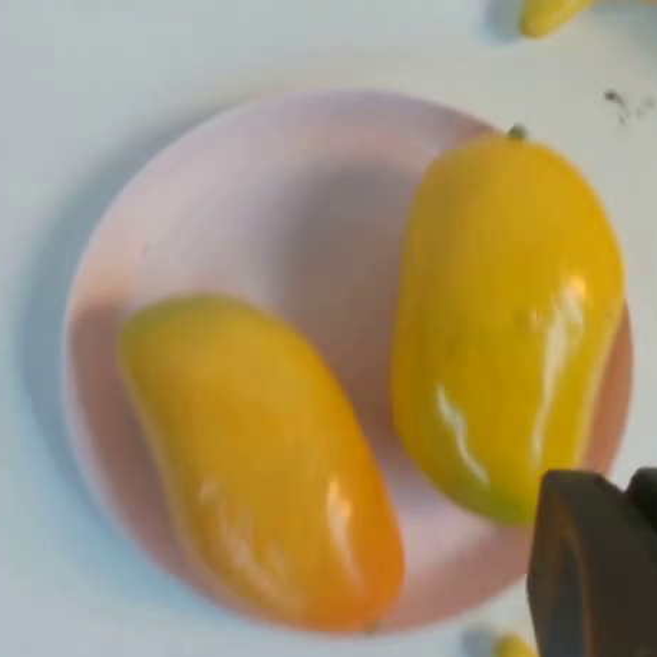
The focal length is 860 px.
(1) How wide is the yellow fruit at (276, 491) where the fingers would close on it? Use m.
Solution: 0.06 m.
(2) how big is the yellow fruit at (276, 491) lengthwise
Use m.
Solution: 0.11 m.
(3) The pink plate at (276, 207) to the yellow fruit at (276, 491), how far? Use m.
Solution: 0.11 m.
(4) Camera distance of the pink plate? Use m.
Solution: 0.32 m.
